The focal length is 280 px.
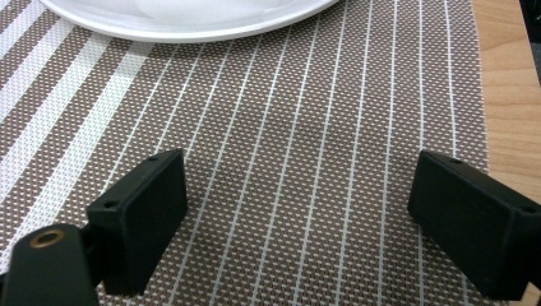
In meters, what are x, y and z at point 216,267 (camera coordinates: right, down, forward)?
(-0.018, 0.038, 0.092)

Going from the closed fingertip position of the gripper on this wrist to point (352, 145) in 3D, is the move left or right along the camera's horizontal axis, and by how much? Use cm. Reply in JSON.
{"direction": "right", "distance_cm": 2.4}

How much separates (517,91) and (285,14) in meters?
0.108

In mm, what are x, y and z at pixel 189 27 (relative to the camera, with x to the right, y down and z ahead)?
(-34, -53, 116)

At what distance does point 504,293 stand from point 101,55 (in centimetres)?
17.1

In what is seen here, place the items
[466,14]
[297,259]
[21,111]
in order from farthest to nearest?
[466,14]
[21,111]
[297,259]

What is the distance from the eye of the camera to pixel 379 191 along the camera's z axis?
102 millimetres

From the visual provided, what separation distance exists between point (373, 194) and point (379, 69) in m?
0.061

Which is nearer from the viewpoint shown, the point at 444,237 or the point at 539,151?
the point at 444,237

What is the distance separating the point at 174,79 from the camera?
0.414 feet

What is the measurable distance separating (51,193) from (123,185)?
58 millimetres

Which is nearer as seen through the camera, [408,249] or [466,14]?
[408,249]

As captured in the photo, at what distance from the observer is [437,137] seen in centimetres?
11.2

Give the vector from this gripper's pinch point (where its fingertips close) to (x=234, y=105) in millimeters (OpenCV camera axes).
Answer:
(-24, -29, 8)

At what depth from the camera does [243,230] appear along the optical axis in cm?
9.7

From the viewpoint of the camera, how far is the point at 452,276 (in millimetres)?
90

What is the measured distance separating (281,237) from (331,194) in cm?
2.4

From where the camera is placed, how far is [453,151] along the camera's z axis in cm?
10.9

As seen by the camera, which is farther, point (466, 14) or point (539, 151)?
point (466, 14)

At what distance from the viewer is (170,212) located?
0.081 meters

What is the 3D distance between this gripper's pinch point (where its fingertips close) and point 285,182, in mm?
9

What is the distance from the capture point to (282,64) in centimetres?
12.9

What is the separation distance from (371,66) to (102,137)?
122 millimetres

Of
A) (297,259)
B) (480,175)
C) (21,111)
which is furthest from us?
(21,111)

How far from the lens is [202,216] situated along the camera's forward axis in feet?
0.325

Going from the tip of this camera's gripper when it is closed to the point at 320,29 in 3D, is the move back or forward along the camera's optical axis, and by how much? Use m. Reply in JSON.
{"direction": "forward", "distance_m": 0.027}

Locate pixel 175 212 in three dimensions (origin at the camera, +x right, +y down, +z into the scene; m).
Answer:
(-0.030, 0.019, 0.087)
